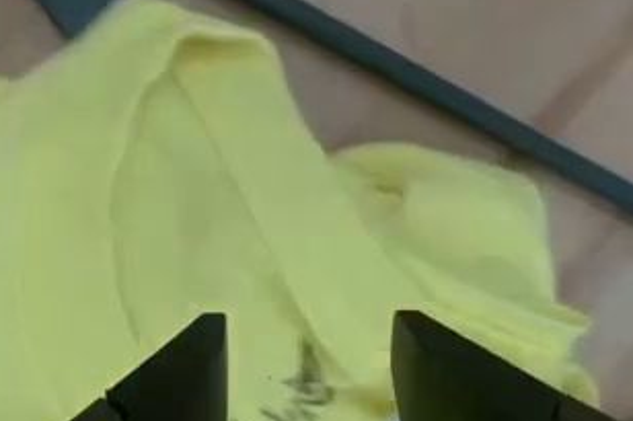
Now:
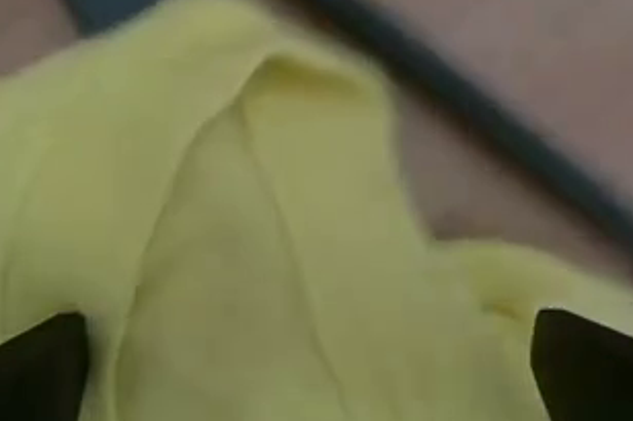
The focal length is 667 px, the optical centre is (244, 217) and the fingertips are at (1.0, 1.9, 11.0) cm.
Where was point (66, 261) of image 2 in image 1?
[67, 199]
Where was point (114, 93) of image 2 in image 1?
[87, 75]
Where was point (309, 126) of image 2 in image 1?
[222, 78]
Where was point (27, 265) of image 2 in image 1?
[47, 202]
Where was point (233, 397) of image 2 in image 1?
[193, 266]
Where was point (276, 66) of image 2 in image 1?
[192, 42]
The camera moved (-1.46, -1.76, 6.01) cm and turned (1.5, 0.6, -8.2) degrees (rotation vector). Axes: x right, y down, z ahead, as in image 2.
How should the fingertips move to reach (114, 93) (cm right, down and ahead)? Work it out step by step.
Match in image 1: (87, 75)
Lens distortion: small
Corrected for the turn = (87, 75) rotated by (-1.5, -0.6, 8.2) degrees = (101, 71)
Parallax in y = 71 - 93 = -22 px
Pixels from centre = 71 - 217 = -146 px
Depth = (focal length * move down - pixels from centre * move ahead) / parallax = (667 * (-1.76) - (-146) * 6.01) / (-22) = (-1173.92 - (-877.46)) / (-22) = -296.46 / (-22) = 13.5 cm
Right of the camera = (x - centre x) * depth / focal length = (114 - 244) * 13.5 / 667 = -2.6 cm
Down from the camera = (y - centre y) * depth / focal length = (93 - 217) * 13.5 / 667 = -2.5 cm
From the fingertips = (right, down, depth) - fingertips = (-2.6, -2.5, 13.5) - (1.0, 1.9, 11.0) = (-3.6, -4.4, 2.5) cm
Between the fingers? no
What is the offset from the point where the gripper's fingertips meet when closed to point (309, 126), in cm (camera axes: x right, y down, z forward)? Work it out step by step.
Match in image 1: (222, 78)
Lens distortion: small
Corrected for the turn = (222, 78) rotated by (-1.5, -0.6, 8.2) degrees = (234, 94)
Parallax in x = 234 - 309 = -75 px
Pixels from centre = 234 - 244 = -10 px
Depth = (focal length * move right - pixels from centre * move ahead) / parallax = (667 * (-1.46) - (-10) * 6.01) / (-75) = (-973.82 - (-60.1)) / (-75) = -913.72 / (-75) = 12.2 cm
Right of the camera = (x - centre x) * depth / focal length = (309 - 244) * 12.2 / 667 = 1.2 cm
Down from the camera = (y - centre y) * depth / focal length = (126 - 217) * 12.2 / 667 = -1.7 cm
From the fingertips = (right, down, depth) - fingertips = (1.2, -1.7, 12.2) - (1.0, 1.9, 11.0) = (0.2, -3.6, 1.2) cm
Between the fingers? no
